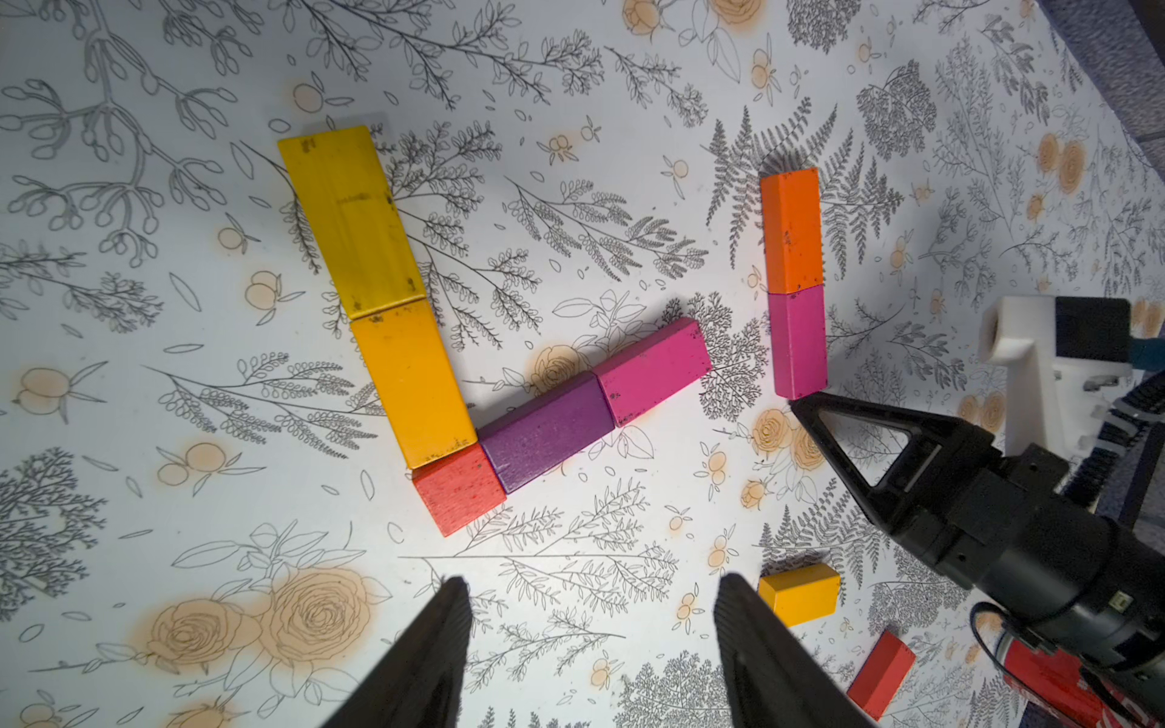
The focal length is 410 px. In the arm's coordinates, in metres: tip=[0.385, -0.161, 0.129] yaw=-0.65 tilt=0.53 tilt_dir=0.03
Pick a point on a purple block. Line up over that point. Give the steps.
Purple block: at (536, 435)
Spot straight below the gripper: (499, 453)
Error right in the image ≈ 0.017 m
Error up in the image ≈ 0.006 m
Image right, in the arm's axes = (cos(yaw), sin(yaw)) = (cos(-0.65), sin(-0.65)) = (0.796, -0.605)
Image up, in the arm's axes = (-sin(yaw), cos(yaw)) = (0.605, 0.796)
Move = error right × image right + error up × image up = 0.017 × (0.796, -0.605) + 0.006 × (0.605, 0.796) = (0.017, -0.006) m
New position = tip + move = (0.385, -0.161) + (0.017, -0.006) = (0.402, -0.167) m
Distance to move = √(0.017² + (-0.006)²) = 0.018 m
Already lined up (within 0.02 m)? 0.018 < 0.02, so yes
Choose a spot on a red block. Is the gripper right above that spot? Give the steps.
Red block: at (888, 665)
Spot straight below the gripper: (499, 453)
Error right in the image ≈ 0.310 m
Error up in the image ≈ -0.216 m
Image right, in the arm's axes = (cos(yaw), sin(yaw)) = (cos(-0.65), sin(-0.65)) = (0.796, -0.605)
Image up, in the arm's axes = (-sin(yaw), cos(yaw)) = (0.605, 0.796)
Move = error right × image right + error up × image up = 0.310 × (0.796, -0.605) + (-0.216) × (0.605, 0.796) = (0.116, -0.359) m
New position = tip + move = (0.385, -0.161) + (0.116, -0.359) = (0.501, -0.520) m
Distance to move = √(0.116² + (-0.359)²) = 0.377 m
Lined up (within 0.02 m)? 0.377 ≥ 0.02, so no
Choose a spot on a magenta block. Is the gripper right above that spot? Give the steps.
Magenta block: at (795, 309)
Spot straight below the gripper: (499, 453)
Error right in the image ≈ 0.169 m
Error up in the image ≈ 0.057 m
Image right, in the arm's axes = (cos(yaw), sin(yaw)) = (cos(-0.65), sin(-0.65)) = (0.796, -0.605)
Image up, in the arm's axes = (-sin(yaw), cos(yaw)) = (0.605, 0.796)
Move = error right × image right + error up × image up = 0.169 × (0.796, -0.605) + 0.057 × (0.605, 0.796) = (0.169, -0.057) m
New position = tip + move = (0.385, -0.161) + (0.169, -0.057) = (0.554, -0.218) m
Distance to move = √(0.169² + (-0.057)²) = 0.178 m
Lined up (within 0.02 m)? 0.178 ≥ 0.02, so no
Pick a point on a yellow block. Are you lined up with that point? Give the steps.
Yellow block: at (334, 162)
Spot straight below the gripper: (499, 453)
Error right in the image ≈ -0.054 m
Error up in the image ≈ 0.107 m
Image right, in the arm's axes = (cos(yaw), sin(yaw)) = (cos(-0.65), sin(-0.65)) = (0.796, -0.605)
Image up, in the arm's axes = (-sin(yaw), cos(yaw)) = (0.605, 0.796)
Move = error right × image right + error up × image up = -0.054 × (0.796, -0.605) + 0.107 × (0.605, 0.796) = (0.022, 0.118) m
New position = tip + move = (0.385, -0.161) + (0.022, 0.118) = (0.407, -0.043) m
Distance to move = √(0.022² + 0.118²) = 0.120 m
Lined up (within 0.02 m)? 0.120 ≥ 0.02, so no
